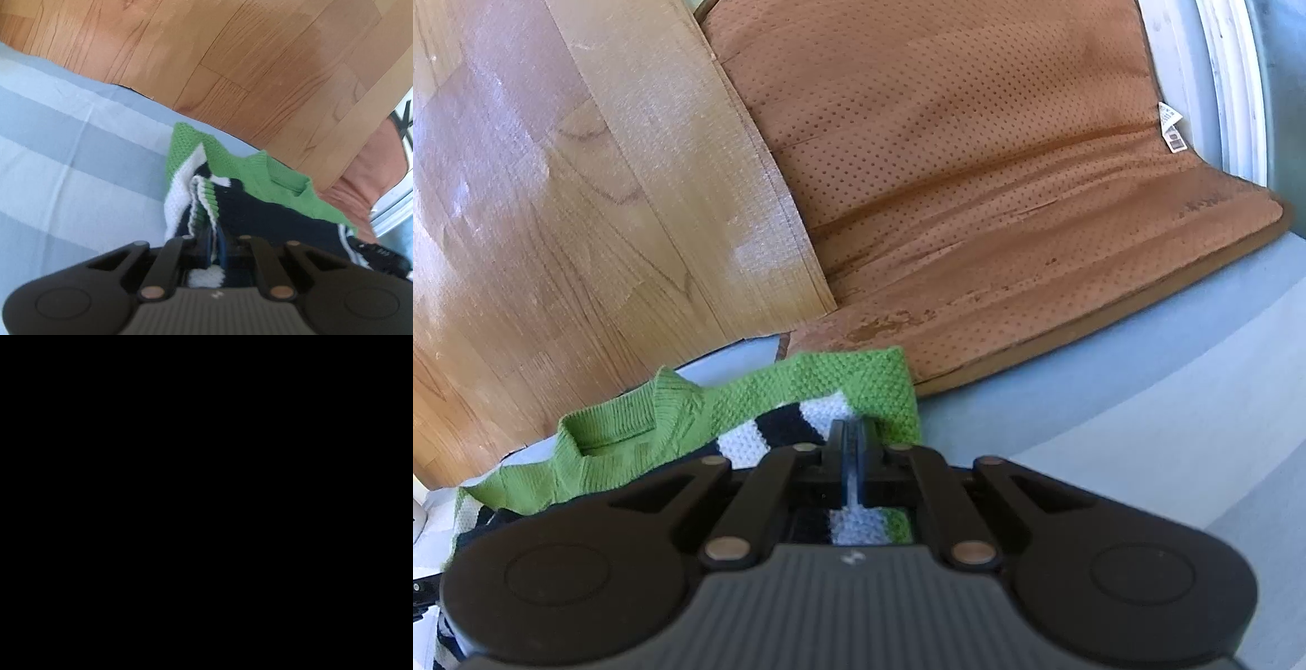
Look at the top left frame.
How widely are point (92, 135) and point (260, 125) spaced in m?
0.258

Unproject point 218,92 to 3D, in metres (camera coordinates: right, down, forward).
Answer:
(0.016, -0.109, 0.309)

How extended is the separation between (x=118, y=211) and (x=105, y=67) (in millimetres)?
221

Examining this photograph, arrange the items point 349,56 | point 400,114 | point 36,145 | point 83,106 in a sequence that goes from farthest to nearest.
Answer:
1. point 400,114
2. point 349,56
3. point 83,106
4. point 36,145

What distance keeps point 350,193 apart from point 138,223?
1.646ft

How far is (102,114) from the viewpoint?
21.1 cm

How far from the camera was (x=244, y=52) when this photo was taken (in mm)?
268

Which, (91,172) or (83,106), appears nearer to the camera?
(91,172)

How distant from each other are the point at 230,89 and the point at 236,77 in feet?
0.071

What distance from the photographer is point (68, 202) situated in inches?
5.18

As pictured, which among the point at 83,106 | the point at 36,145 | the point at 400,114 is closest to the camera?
the point at 36,145

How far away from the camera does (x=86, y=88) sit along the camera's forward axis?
224mm

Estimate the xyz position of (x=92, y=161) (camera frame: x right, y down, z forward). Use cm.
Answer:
(-9.6, -0.6, 16.7)

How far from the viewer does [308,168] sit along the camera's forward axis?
400 millimetres

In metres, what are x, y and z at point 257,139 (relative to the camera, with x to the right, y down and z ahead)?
(0.086, -0.049, 0.365)

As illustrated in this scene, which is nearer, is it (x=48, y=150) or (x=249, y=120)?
(x=48, y=150)

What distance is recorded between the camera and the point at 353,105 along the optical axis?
316mm

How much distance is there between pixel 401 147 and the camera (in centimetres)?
39.4

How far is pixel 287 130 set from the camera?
1.160 ft

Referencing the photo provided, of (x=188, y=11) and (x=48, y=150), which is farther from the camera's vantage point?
(x=188, y=11)

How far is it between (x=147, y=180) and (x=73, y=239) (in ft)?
0.284

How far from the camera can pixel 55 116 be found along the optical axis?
17.0 cm

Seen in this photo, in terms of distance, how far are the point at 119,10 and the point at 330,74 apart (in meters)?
0.320
